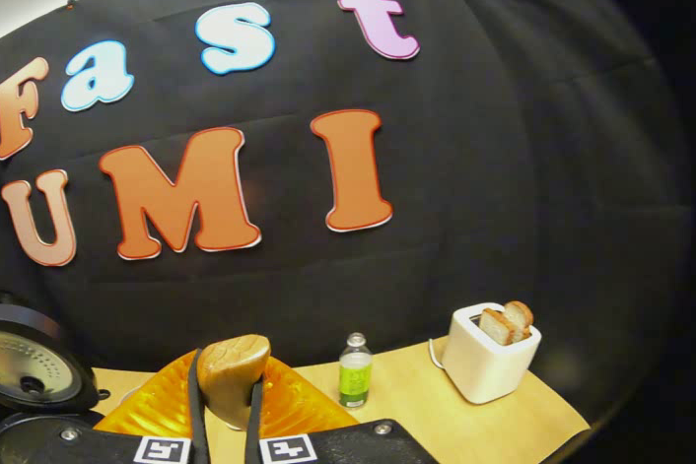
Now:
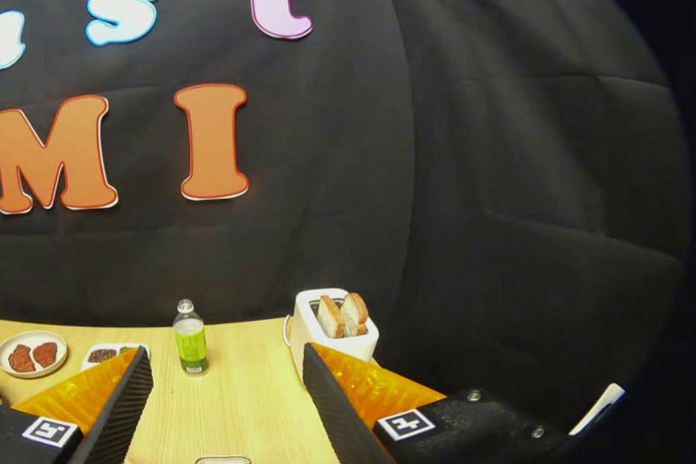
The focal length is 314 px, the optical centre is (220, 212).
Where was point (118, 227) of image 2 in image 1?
[259, 266]
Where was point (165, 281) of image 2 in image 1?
[309, 319]
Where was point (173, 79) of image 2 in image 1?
[305, 106]
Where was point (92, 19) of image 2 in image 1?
[205, 46]
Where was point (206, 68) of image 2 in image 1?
[335, 93]
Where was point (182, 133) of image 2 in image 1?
[323, 162]
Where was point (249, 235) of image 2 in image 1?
[397, 264]
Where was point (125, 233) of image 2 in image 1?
[267, 273]
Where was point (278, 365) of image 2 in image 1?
[435, 387]
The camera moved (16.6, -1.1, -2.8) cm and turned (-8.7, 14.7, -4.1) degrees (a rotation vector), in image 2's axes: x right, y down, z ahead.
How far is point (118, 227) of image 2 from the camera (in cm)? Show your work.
Match in image 1: (259, 266)
Lens distortion: too large to triangulate
Estimated depth ≈ 79.2 cm
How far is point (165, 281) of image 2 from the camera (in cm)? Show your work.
Match in image 1: (309, 319)
Lens distortion: too large to triangulate
Estimated depth ≈ 83.8 cm
